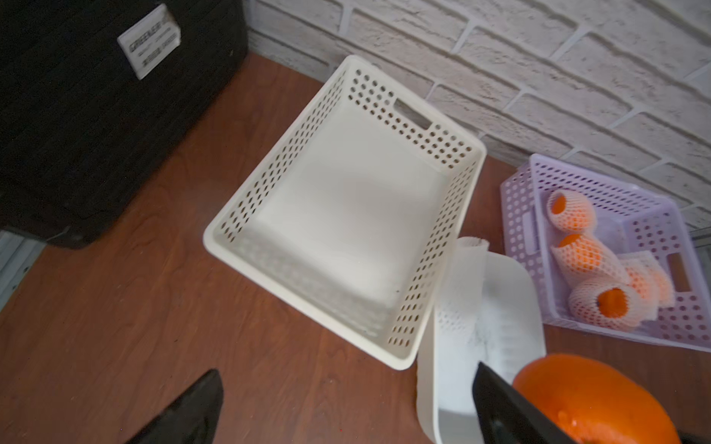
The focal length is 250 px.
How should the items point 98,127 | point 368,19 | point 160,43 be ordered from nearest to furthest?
point 98,127 < point 160,43 < point 368,19

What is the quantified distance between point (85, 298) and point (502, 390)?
0.414m

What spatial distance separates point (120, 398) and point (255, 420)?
0.145m

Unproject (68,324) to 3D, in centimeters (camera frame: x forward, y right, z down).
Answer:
(27.3, -31.9, 10.7)

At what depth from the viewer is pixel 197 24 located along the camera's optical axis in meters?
0.301

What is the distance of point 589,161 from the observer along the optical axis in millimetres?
524

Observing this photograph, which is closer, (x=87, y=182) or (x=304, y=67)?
(x=87, y=182)

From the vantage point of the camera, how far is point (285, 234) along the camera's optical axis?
0.367 m

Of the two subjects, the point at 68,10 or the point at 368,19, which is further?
the point at 368,19

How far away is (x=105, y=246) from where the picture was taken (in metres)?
0.305

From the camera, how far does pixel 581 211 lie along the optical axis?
0.460 metres

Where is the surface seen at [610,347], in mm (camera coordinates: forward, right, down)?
(444, 440, 203)

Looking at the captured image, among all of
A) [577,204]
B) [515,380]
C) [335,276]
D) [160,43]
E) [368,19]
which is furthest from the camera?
[577,204]

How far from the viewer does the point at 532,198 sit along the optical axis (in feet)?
1.369

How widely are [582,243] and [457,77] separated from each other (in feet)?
1.115

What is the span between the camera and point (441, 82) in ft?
1.544

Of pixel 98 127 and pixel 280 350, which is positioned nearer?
pixel 98 127

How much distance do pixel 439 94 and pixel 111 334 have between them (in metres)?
0.590

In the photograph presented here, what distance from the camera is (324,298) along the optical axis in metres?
0.351

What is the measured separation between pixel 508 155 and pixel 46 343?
0.767 metres

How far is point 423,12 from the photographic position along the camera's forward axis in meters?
0.394

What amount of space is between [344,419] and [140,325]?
26.6 cm

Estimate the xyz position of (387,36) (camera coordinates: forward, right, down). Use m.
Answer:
(0.434, 0.052, -0.286)
